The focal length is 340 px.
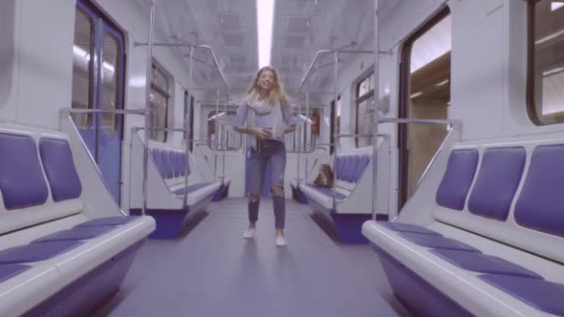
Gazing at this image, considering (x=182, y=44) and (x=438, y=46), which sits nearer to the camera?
(x=182, y=44)

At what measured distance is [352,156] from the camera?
4.63 meters

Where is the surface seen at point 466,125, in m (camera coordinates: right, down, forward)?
(1.37, -0.25, 2.51)

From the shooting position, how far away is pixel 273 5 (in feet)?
14.7

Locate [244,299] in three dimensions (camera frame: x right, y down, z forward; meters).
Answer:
(-0.20, 0.76, 1.81)

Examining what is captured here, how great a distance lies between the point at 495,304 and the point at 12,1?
117 inches

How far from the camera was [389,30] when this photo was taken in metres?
4.34

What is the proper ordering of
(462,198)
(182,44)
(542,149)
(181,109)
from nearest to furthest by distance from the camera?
1. (542,149)
2. (462,198)
3. (182,44)
4. (181,109)

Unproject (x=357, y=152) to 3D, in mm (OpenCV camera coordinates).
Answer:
(1079, -90, 4846)

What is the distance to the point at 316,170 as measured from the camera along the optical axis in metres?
6.57

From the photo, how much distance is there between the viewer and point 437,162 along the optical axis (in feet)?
7.42

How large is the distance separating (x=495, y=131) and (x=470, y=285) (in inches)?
63.1

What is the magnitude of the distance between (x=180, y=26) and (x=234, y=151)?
10.0 feet

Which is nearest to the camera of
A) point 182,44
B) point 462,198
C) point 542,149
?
point 542,149

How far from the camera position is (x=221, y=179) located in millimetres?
6604

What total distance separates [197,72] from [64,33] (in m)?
5.49

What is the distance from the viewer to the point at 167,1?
444 cm

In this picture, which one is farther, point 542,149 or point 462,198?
point 462,198

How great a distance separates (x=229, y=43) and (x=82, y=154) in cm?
445

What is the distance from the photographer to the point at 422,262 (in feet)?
4.11

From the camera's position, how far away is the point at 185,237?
10.8ft

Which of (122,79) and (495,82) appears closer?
(495,82)

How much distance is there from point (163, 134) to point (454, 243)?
563 cm
